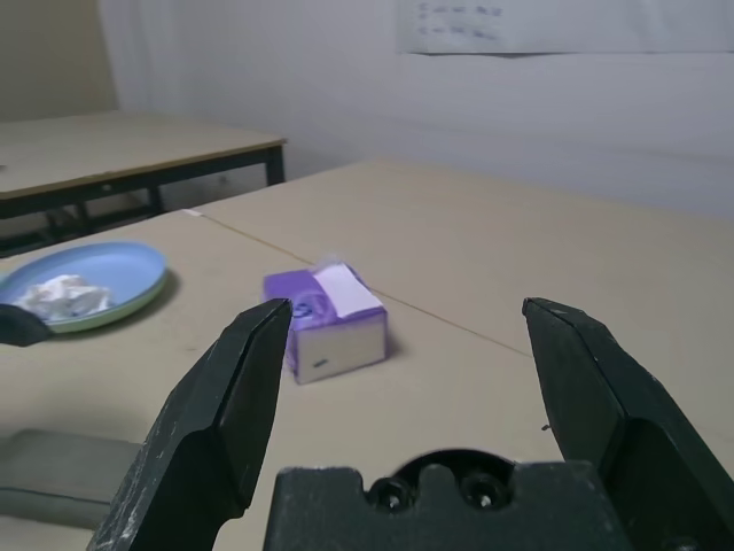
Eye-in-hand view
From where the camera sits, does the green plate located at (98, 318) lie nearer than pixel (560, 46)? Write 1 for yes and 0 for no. 1
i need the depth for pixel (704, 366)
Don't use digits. Forty-four centimetres
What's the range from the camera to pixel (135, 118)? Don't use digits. One hundred ninety-three centimetres
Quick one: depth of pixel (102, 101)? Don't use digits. Two hundred thirty-eight centimetres
